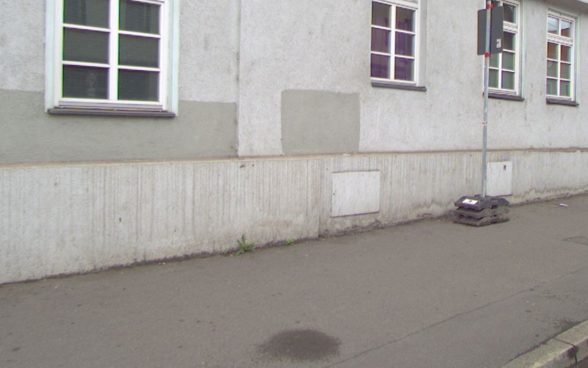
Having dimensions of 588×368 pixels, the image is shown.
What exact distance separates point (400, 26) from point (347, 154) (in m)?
2.28

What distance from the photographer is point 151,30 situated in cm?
555

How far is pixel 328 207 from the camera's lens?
675 centimetres

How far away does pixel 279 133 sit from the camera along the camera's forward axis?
636 centimetres

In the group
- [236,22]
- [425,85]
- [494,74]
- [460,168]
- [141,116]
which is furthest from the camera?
[494,74]

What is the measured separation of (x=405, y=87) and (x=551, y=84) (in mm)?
4009

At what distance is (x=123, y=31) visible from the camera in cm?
533

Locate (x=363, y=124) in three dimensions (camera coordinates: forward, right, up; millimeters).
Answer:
(7138, 899, 734)

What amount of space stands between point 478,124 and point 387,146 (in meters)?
2.06

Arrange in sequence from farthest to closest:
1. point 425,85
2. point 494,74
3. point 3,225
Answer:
point 494,74
point 425,85
point 3,225

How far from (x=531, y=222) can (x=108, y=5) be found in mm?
6022

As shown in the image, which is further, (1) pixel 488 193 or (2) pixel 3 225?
(1) pixel 488 193

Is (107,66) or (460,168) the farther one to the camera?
(460,168)

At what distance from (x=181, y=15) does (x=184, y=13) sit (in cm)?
4

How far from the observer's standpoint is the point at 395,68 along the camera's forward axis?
7.62 meters

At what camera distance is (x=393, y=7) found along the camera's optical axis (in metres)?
7.47

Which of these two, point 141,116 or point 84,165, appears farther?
point 141,116

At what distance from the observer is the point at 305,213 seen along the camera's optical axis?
6.47 meters

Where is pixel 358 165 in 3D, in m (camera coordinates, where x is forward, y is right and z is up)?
(6.99, 0.81, 0.22)

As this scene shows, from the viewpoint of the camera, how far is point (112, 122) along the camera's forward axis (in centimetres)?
529

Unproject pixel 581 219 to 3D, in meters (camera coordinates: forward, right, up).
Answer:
(7.92, 4.13, -0.50)

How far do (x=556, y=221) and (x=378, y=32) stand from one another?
11.7ft

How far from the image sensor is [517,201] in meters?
9.20
